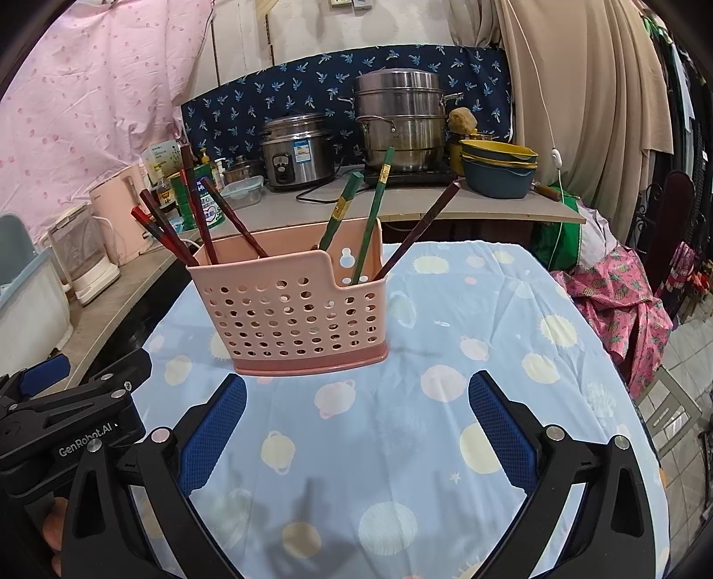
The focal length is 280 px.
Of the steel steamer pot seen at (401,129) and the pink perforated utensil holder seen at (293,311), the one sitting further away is the steel steamer pot.
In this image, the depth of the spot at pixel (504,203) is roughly sixty-three centimetres.
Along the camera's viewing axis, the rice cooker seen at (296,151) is seventy-eight centimetres out.
